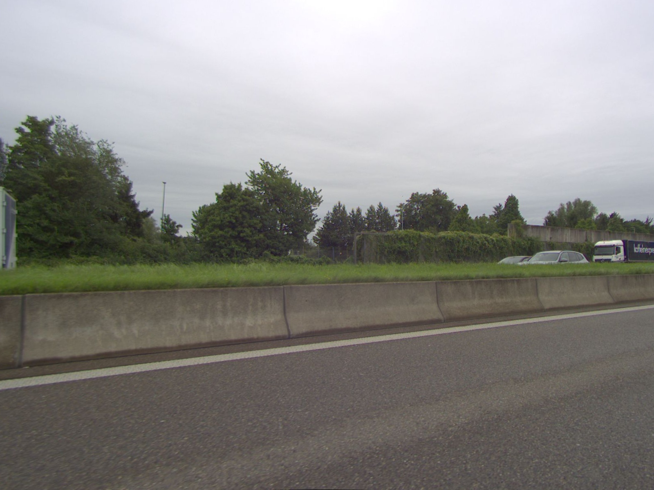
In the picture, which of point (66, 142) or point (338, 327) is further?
point (66, 142)

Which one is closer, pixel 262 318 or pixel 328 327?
pixel 262 318

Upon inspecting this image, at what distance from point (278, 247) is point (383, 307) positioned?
3343cm

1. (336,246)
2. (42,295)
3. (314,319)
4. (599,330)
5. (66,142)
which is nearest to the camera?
(42,295)

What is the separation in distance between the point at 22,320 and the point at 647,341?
920 cm

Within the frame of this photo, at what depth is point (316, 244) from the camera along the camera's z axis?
65.6 m

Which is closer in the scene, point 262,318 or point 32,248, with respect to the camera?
point 262,318

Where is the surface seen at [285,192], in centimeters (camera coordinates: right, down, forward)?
(-430, -523, 4209)

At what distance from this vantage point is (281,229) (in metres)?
40.5

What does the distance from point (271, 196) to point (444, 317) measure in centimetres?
3808

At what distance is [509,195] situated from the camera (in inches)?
2448

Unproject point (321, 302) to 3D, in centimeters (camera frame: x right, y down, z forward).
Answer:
(-9, 96, 703)

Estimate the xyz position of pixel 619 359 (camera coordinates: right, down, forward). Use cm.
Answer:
(410, 154, 566)

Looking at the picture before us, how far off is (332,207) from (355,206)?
4.70 metres

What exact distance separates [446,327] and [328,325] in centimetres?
223

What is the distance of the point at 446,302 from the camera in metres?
8.61

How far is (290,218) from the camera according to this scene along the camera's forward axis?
4209 centimetres

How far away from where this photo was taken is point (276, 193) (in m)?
43.1

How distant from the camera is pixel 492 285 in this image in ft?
31.0

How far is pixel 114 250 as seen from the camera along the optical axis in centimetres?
3323

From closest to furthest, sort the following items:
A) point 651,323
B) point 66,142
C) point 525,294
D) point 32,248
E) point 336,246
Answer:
point 651,323 → point 525,294 → point 32,248 → point 66,142 → point 336,246

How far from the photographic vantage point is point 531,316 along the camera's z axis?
882 centimetres

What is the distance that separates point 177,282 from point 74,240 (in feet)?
27.5
